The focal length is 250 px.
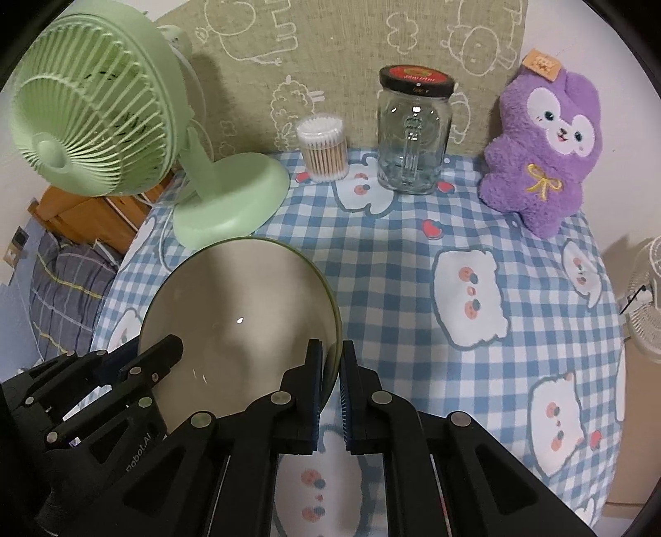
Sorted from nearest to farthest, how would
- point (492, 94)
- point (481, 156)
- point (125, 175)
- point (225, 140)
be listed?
point (125, 175)
point (492, 94)
point (481, 156)
point (225, 140)

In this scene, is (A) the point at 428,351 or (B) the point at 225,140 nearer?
(A) the point at 428,351

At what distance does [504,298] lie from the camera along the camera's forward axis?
20.2 cm

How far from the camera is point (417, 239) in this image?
0.244 m

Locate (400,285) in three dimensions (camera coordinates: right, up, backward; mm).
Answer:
(65, -1, -224)

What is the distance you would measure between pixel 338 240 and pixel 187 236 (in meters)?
0.187

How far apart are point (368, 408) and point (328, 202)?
0.246m

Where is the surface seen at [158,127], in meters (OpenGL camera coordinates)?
(-0.114, 0.105, -0.117)

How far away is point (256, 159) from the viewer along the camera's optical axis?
1.028 feet

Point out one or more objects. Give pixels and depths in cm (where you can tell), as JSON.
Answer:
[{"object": "green fan", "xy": [124, 136]}, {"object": "checked tablecloth", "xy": [413, 269], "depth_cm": 22.9}]

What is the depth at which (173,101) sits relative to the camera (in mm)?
107

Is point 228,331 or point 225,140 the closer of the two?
point 228,331

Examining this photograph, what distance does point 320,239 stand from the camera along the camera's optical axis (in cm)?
25.9

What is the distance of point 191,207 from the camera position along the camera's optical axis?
28.9 centimetres

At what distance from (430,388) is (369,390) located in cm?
12.6

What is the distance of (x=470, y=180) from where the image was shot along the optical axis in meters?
0.275

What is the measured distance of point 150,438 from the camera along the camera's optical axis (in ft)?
0.224

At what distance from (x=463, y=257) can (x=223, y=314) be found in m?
0.221
